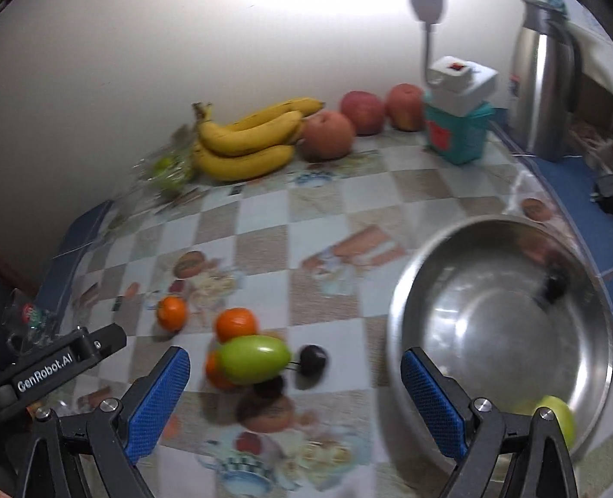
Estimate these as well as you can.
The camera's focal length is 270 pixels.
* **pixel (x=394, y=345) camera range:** 16.7 centimetres
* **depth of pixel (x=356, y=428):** 16.3 centimetres
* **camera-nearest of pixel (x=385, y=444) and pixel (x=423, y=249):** pixel (x=385, y=444)
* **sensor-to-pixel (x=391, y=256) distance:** 24.7 centimetres
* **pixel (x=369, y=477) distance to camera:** 13.5 centimetres
